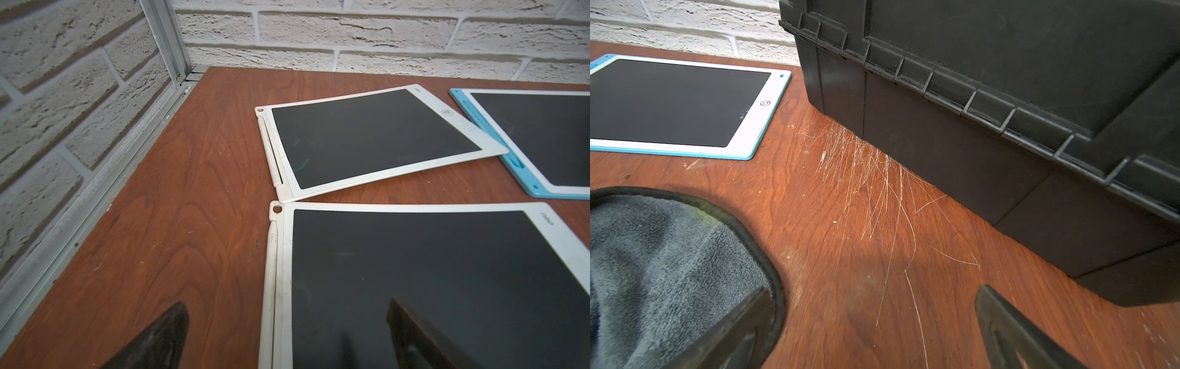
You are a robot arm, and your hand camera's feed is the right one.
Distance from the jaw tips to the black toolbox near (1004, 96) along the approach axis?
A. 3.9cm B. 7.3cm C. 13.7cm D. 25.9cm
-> B. 7.3cm
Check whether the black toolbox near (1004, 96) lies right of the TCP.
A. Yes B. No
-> A. Yes
